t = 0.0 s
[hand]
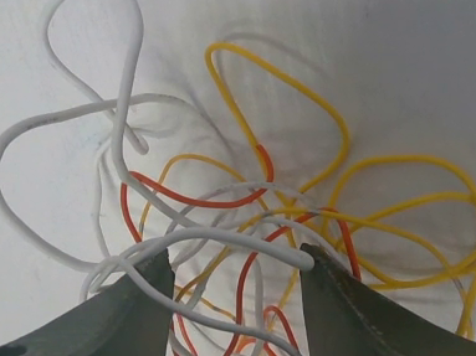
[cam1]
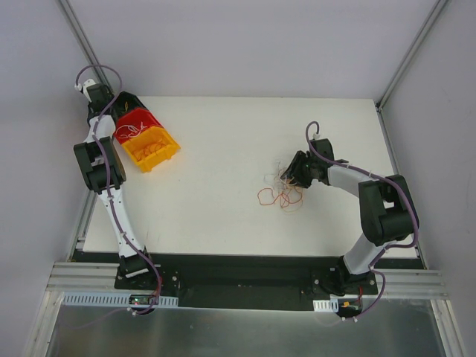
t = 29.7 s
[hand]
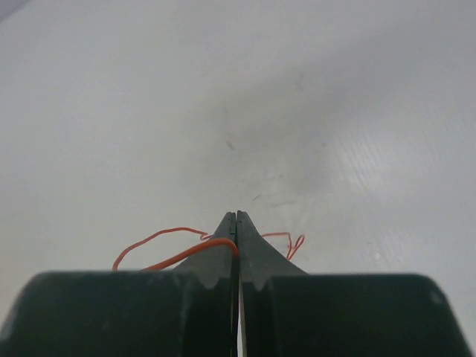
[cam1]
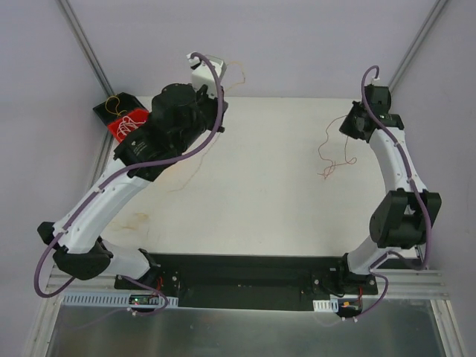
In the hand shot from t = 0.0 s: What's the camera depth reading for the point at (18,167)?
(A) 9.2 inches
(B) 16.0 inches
A

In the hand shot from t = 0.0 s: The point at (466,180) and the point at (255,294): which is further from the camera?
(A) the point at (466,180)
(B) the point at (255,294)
B

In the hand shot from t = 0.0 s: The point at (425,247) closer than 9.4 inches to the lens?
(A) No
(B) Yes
B

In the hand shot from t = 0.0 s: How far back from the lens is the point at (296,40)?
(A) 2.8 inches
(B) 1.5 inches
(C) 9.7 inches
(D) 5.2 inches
D

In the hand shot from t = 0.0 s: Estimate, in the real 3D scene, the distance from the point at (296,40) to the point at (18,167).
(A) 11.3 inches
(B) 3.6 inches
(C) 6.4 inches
C

